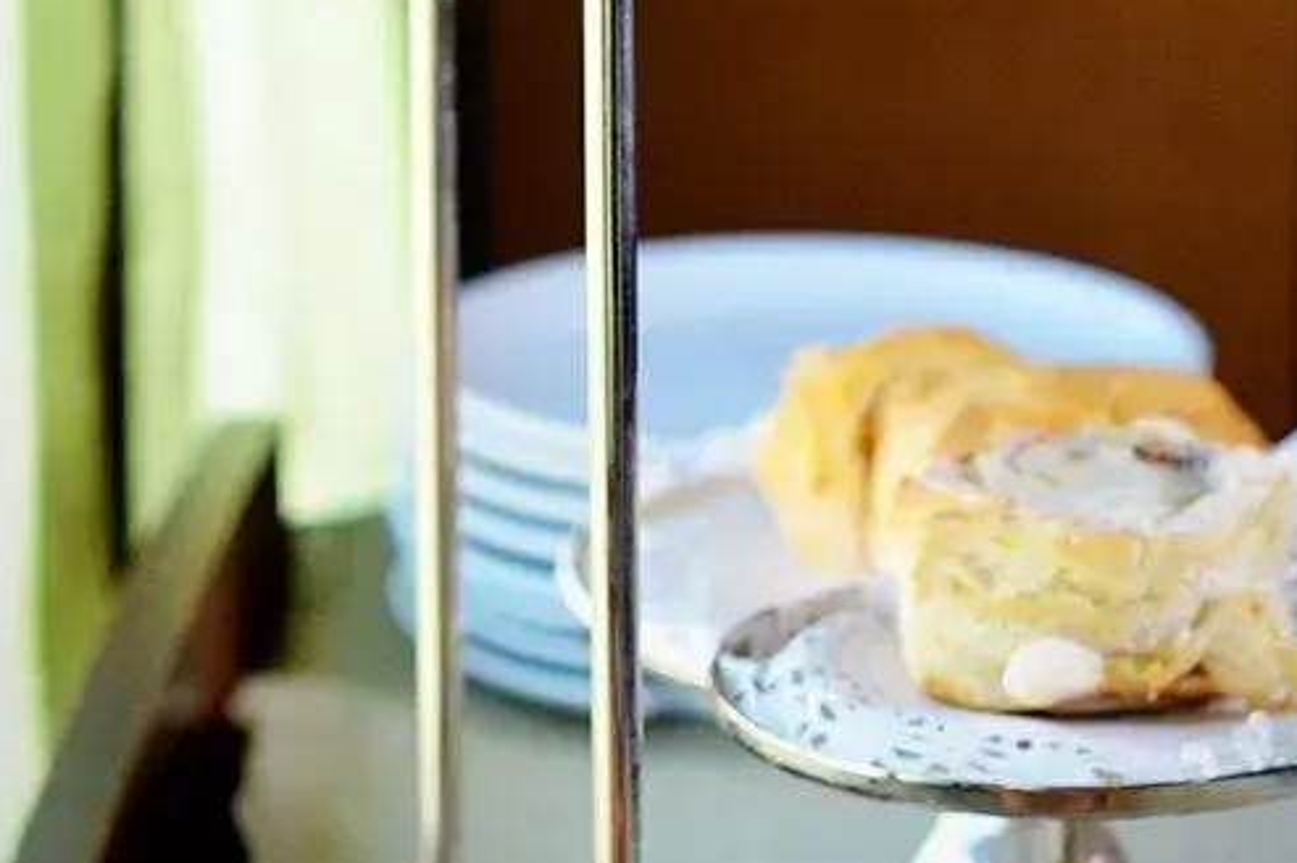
The maximum extent of the white plate located at (761, 327) is roughly nineteen centimetres.
The white plate located at (761, 327) sits one hundred sixty-seven centimetres from the camera.
